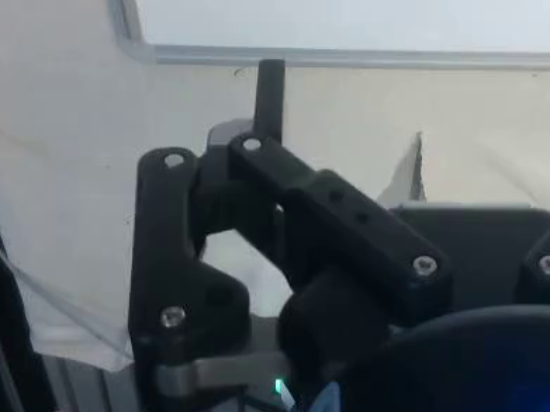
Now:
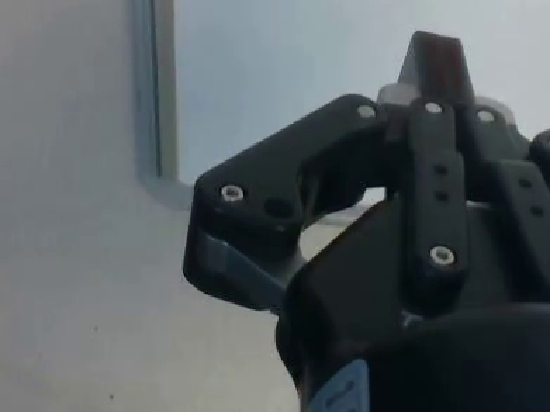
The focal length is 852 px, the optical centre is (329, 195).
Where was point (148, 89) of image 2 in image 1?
out of view
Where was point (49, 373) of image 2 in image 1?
[79, 206]
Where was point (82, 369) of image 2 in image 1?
[102, 200]
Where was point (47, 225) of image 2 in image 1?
[59, 86]
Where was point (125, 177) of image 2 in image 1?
[107, 42]
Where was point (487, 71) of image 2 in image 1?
out of view
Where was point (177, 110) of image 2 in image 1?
out of view
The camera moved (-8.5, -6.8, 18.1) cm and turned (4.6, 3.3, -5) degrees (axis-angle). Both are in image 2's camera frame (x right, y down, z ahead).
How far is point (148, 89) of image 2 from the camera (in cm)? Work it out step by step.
Match in image 1: out of view, so can't triangulate
Depth by eye ≈ 40.8 cm
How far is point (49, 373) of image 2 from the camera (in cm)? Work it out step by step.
Match in image 1: (79, 206)
Lens distortion: small
Corrected for the turn = (79, 206) rotated by (-4.6, -3.3, 5) degrees = (21, 251)
Disparity in y = 251 - 373 = -122 px
Pixels from centre = 251 - 195 = 56 px
Depth = (focal length · move down - pixels from centre · move ahead) / disparity = (852 · (-6.8) - 56 · 18.1) / (-122) = (-5793.6 - 1013.6) / (-122) = -6807.2 / (-122) = 55.8 cm
